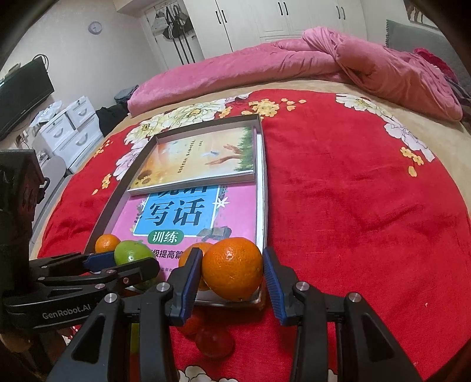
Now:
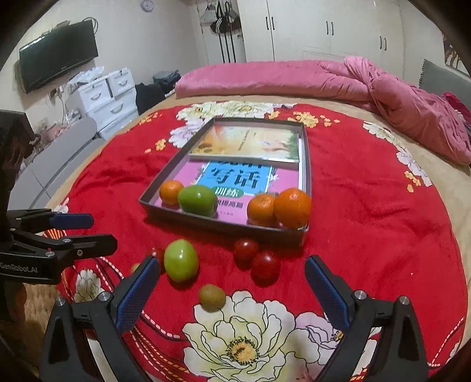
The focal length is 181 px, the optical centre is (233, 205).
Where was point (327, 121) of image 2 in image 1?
[290, 104]
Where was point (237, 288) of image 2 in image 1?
[188, 363]
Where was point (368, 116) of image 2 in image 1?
[339, 87]
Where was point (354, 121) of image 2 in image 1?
[325, 96]
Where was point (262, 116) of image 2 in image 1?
[212, 117]
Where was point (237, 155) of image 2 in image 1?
[176, 180]
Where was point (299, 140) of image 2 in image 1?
[256, 137]
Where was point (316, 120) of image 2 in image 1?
[277, 106]
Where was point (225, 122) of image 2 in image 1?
[169, 136]
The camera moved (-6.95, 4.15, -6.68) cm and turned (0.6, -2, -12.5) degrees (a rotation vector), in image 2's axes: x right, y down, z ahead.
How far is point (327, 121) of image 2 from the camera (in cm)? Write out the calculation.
Same point in image 1: (290, 104)
Lens distortion: too large to triangulate
Depth by eye: about 38.8 cm
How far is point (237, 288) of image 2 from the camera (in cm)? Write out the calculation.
Same point in image 1: (188, 363)
Lens distortion: too large to triangulate
Depth by eye: about 17.9 cm
